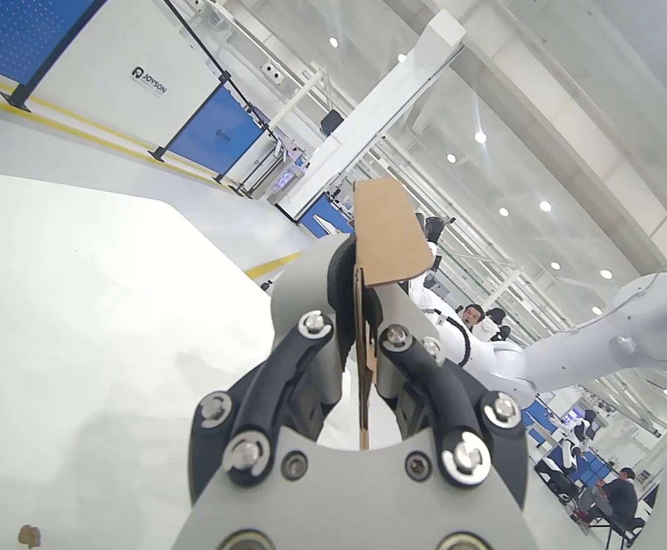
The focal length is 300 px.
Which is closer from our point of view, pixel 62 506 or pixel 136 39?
pixel 62 506

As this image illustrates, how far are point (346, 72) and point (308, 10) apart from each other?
114.2cm

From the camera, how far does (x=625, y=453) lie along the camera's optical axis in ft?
15.06

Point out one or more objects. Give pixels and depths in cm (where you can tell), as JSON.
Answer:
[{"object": "small cardboard scrap", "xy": [29, 536]}, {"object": "table", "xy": [77, 302], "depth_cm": 31.1}, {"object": "carton", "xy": [386, 234]}]

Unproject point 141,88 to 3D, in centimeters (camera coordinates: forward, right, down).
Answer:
(234.9, -157.5, -151.6)

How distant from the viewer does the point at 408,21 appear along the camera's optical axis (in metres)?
3.82

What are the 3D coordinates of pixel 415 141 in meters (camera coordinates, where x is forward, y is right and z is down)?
(5.535, 1.591, -2.615)

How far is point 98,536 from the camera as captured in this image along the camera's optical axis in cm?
18.6

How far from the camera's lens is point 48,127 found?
1835 mm

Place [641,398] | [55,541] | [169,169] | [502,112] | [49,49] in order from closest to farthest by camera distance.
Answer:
[55,541]
[49,49]
[169,169]
[502,112]
[641,398]

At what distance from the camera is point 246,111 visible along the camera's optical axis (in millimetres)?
3572

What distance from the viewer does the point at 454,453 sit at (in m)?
0.06

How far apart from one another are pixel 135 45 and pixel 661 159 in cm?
557.7

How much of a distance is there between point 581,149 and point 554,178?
1016 mm

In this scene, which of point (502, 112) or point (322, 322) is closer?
point (322, 322)

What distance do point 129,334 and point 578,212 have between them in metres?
6.01

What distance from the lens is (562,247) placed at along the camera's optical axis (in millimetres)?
4961

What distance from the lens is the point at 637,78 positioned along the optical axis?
255.4 centimetres
